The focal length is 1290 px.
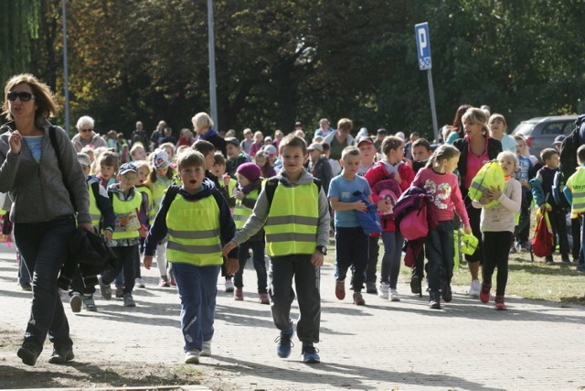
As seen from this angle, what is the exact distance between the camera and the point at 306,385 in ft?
27.1

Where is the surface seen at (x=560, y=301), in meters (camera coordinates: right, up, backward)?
(2.87, -1.14, -13.80)

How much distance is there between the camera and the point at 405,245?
13.9m

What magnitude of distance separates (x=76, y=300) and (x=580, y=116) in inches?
220

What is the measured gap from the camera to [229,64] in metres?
51.5

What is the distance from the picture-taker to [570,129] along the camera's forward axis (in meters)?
36.7

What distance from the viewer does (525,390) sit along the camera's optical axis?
26.6 ft

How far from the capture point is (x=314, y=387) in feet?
26.9

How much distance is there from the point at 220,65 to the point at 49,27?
10.7 metres

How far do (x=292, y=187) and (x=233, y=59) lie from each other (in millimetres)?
41362

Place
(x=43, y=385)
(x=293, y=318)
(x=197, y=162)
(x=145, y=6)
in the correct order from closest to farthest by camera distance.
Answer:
1. (x=43, y=385)
2. (x=197, y=162)
3. (x=293, y=318)
4. (x=145, y=6)

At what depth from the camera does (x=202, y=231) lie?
9.59 meters

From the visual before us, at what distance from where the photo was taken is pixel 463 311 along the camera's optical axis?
12914mm

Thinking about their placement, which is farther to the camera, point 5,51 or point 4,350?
point 5,51

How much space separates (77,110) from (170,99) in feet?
14.9

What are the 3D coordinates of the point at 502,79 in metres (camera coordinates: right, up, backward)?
(7.73, 4.27, -47.47)

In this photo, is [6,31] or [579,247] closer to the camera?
[579,247]

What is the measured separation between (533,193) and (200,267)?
33.1 ft

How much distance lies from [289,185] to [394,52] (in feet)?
130

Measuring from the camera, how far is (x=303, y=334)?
9.49 m

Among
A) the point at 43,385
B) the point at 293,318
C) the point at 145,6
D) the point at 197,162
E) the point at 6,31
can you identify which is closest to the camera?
the point at 43,385

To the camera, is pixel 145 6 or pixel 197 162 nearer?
pixel 197 162

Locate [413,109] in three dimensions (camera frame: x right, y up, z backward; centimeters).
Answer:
(456, 324, -4856)
